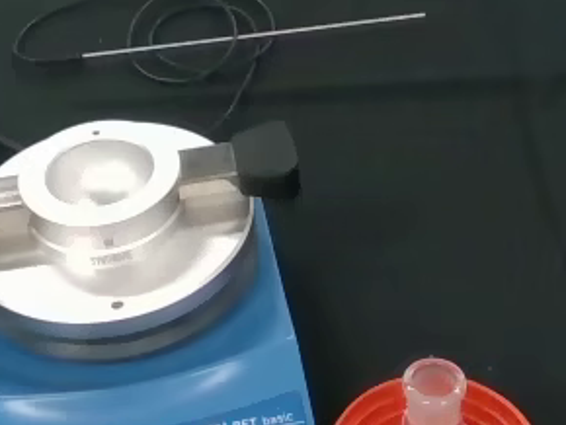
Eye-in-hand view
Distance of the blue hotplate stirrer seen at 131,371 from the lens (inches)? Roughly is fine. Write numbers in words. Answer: twenty-two inches
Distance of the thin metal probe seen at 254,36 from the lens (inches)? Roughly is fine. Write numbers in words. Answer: thirty-three inches
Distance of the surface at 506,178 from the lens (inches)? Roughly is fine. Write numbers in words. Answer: twenty-nine inches
